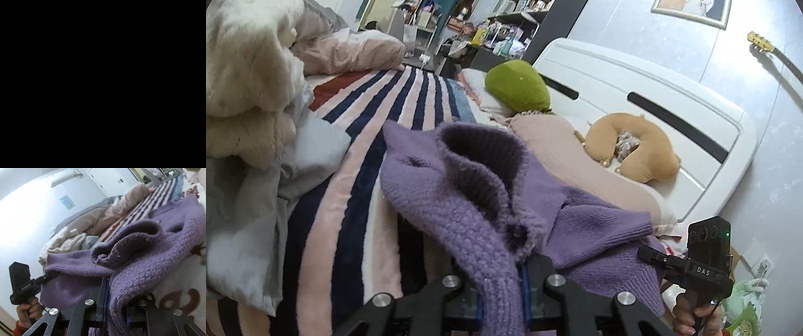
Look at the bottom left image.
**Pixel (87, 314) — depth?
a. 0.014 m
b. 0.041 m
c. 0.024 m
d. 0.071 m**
d

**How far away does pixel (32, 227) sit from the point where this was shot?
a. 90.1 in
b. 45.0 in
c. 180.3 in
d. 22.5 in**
a

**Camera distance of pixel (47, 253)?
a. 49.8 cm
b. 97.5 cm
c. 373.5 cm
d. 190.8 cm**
a

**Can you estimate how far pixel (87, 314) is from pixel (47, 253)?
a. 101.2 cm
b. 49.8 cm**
b

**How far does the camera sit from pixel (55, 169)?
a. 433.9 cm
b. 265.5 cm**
b

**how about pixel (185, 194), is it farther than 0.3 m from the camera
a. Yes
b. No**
a

